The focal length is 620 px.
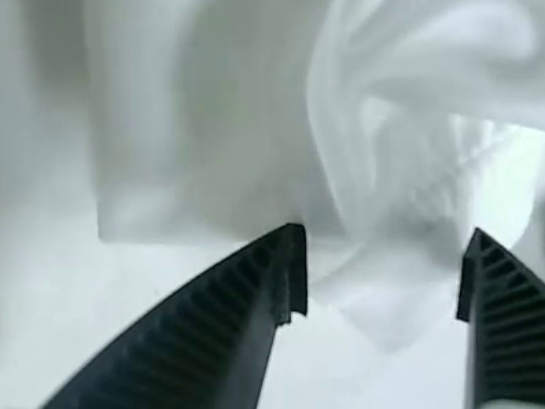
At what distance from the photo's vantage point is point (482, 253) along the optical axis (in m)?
0.119

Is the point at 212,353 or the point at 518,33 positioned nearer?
the point at 212,353

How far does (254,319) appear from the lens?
0.108 metres

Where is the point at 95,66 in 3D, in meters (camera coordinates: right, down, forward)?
(-0.036, -0.029, 0.131)

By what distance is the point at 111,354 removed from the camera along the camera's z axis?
9.7cm

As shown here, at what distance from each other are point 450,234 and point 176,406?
0.255ft

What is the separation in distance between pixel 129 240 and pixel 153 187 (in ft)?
0.046

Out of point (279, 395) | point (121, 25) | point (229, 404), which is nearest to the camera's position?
point (229, 404)

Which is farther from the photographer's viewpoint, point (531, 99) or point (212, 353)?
point (531, 99)

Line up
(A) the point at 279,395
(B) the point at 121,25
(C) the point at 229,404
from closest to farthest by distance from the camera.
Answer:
(C) the point at 229,404
(B) the point at 121,25
(A) the point at 279,395

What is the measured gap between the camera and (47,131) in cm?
13.4

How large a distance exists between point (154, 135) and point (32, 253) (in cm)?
3.6

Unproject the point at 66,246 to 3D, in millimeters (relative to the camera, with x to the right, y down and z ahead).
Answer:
(-44, 9, 142)

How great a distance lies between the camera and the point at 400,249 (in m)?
0.144

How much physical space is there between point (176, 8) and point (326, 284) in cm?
7.1

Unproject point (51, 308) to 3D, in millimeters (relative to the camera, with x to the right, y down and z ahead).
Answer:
(-48, 22, 145)

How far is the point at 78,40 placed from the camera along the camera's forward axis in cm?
13.0

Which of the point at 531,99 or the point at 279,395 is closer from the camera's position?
the point at 531,99

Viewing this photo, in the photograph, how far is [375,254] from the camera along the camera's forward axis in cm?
14.5

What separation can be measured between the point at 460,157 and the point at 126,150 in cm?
7.4

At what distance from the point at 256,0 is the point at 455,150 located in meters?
0.056

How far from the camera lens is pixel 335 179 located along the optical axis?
140 millimetres

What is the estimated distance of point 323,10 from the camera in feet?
0.430
